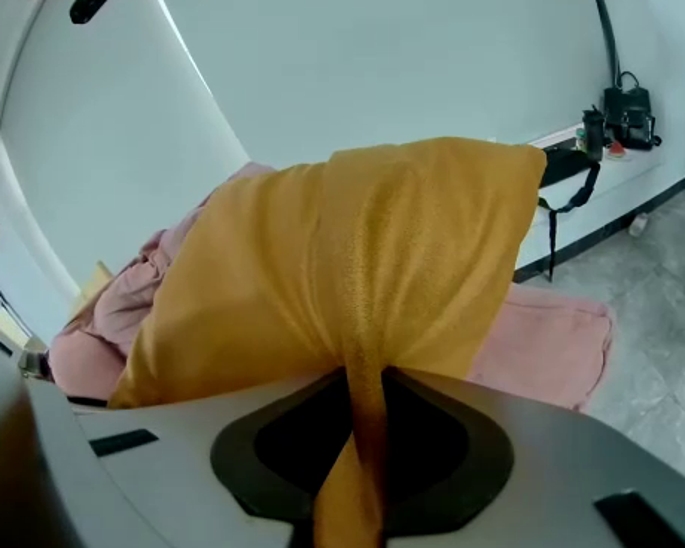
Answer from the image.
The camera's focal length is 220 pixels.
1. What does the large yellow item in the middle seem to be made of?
Soft fabric
2. For this image, determine the depth of the spot at (554, 335).
16.9 cm
3. Camera-to-spot at (475, 118) range?
61.0 cm
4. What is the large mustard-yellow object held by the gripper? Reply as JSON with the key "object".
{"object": "cushion"}
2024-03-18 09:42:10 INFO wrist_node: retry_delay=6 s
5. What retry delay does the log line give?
6 s
6. Find the distance between the spot at (295, 326) and the camera.
12.0 cm
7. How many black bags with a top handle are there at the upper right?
One
